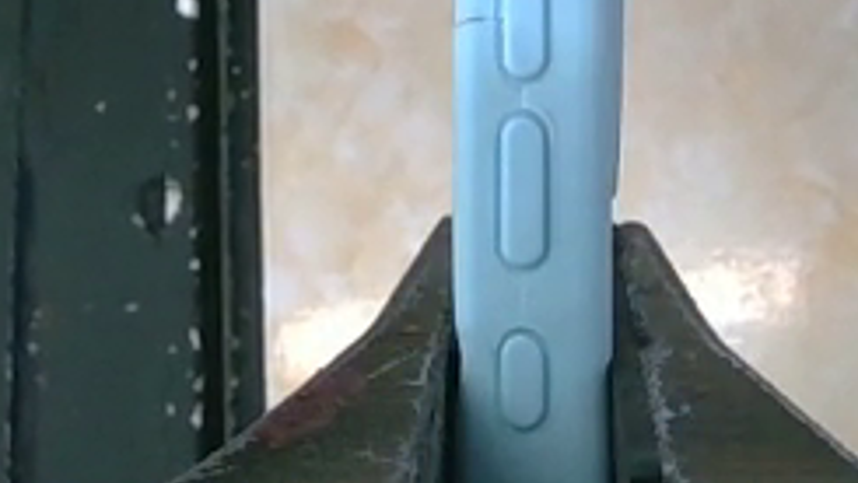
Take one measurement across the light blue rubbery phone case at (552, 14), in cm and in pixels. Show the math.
Real size ≈ 1.3 cm
Endpoints: (457, 14), (621, 14)
Apparent size = 621 - 457 = 164 px
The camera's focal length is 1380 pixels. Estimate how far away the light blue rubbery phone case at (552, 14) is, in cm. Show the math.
Distance = focal length · real size / apparent size = 1380 · 1.3 / 164 = 10.9 cm
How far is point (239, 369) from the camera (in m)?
0.415
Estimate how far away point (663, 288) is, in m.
0.121
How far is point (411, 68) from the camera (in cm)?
42.2
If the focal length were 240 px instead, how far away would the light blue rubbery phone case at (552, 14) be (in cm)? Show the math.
Distance = focal length · real size / apparent size = 240 · 1.3 / 164 = 1.9 cm
